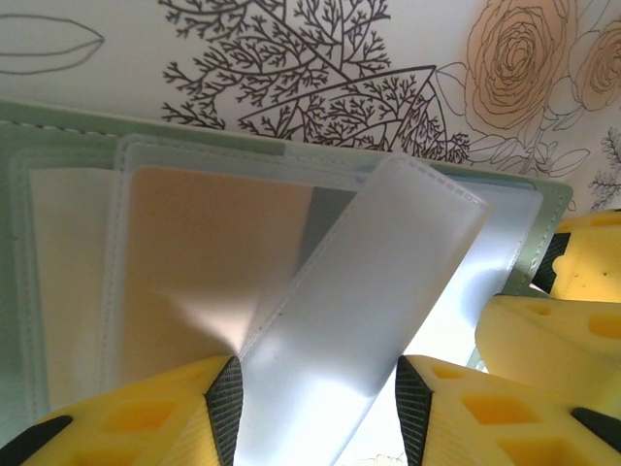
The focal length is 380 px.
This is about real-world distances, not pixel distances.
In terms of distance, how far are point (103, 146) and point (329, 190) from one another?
0.047m

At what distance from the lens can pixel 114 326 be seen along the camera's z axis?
8.2 centimetres

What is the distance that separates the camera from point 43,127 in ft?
0.207

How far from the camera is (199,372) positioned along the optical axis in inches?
3.16

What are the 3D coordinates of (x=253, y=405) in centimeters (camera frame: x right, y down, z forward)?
(-1.7, 4.8, 10.6)

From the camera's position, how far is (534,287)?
0.452 feet

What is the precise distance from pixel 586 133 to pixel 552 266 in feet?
0.154

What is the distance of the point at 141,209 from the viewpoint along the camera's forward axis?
7.4 centimetres

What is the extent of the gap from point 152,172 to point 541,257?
127 millimetres

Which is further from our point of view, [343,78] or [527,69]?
[527,69]

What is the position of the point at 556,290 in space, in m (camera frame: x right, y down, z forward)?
(0.087, 0.020, 0.134)

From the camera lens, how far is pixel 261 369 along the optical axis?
0.332 ft

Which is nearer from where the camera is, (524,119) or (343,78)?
(343,78)

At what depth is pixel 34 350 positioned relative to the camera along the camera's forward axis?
0.077m

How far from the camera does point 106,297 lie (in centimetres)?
7.9

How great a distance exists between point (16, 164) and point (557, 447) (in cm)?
9.8

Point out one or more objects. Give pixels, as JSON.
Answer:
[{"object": "clear sleeve", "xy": [359, 311]}]

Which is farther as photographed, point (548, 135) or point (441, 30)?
point (548, 135)
